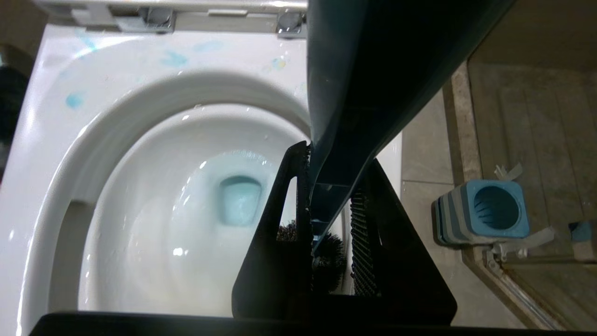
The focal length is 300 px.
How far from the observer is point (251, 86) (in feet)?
1.111

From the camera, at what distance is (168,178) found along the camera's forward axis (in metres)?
0.369

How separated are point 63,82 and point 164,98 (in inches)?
3.78

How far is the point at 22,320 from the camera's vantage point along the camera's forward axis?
0.224 m

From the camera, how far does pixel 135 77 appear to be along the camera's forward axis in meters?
0.313

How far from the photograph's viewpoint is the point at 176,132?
0.364 m

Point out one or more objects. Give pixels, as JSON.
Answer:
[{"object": "toilet brush", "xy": [354, 93]}, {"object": "drain", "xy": [239, 200]}]

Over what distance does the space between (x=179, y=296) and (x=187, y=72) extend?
9.55 inches

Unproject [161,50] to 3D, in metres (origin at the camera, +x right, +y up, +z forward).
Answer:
(-0.146, 0.124, 0.322)

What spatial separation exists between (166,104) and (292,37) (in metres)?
0.163

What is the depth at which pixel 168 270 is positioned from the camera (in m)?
0.338

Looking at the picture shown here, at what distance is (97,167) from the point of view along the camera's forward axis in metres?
0.302

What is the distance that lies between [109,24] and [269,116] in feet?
0.652

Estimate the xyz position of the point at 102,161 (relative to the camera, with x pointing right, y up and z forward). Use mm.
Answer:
(-200, 5, 306)

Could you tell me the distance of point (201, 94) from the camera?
35.3cm
